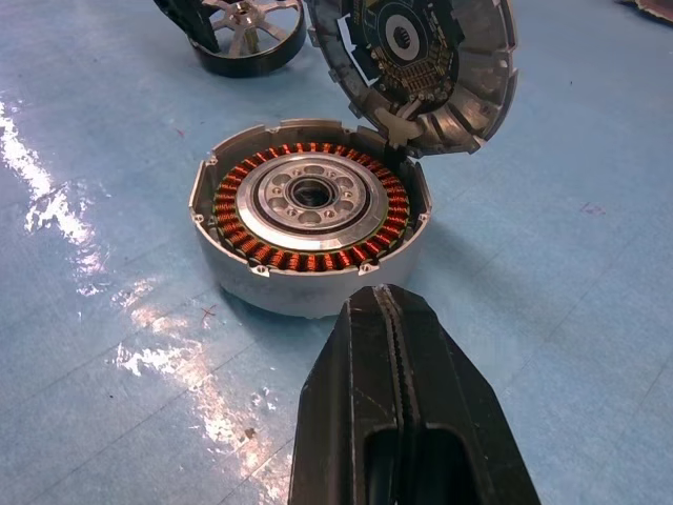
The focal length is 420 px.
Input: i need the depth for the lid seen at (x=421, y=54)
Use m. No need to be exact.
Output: 0.15
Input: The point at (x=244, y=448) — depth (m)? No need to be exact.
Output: 0.14
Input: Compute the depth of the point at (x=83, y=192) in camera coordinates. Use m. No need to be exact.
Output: 0.22
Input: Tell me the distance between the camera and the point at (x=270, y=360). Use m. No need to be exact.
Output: 0.16
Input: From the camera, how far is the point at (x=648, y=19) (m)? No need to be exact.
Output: 0.39
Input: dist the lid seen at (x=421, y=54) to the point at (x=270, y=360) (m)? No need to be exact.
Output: 0.13
